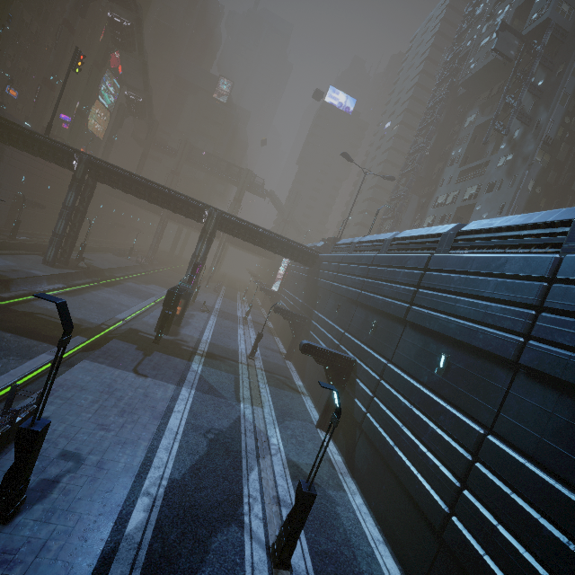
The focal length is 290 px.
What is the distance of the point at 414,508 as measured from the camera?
10609mm

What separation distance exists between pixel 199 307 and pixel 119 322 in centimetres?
1361

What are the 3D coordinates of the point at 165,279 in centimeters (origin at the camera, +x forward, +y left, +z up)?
(5453, 2309, 145)

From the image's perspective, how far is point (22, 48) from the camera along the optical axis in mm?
44438

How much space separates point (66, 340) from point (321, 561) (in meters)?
10.3

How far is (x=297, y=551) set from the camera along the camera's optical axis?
9.38m

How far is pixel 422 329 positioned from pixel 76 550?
14062mm

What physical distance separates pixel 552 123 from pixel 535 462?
35.7 m

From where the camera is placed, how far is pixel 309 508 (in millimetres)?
8570

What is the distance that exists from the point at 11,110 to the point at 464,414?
70.8 m

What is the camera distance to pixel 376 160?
6975 centimetres

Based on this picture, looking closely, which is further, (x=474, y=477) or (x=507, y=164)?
(x=507, y=164)

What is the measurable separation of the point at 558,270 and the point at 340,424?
517 inches

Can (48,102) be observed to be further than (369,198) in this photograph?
No

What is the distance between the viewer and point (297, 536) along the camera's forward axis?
28.1 ft

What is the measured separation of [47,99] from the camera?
43.8m

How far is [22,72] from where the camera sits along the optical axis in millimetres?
46156

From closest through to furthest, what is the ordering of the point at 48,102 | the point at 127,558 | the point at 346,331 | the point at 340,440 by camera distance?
the point at 127,558 → the point at 340,440 → the point at 346,331 → the point at 48,102

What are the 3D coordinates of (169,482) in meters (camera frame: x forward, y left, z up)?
(10.03, 4.12, -6.82)

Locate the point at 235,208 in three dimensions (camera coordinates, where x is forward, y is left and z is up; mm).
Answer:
(75688, 13600, 20696)

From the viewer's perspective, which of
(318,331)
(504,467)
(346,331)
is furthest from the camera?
(318,331)

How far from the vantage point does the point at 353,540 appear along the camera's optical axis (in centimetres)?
1066

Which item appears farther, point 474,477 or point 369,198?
point 369,198
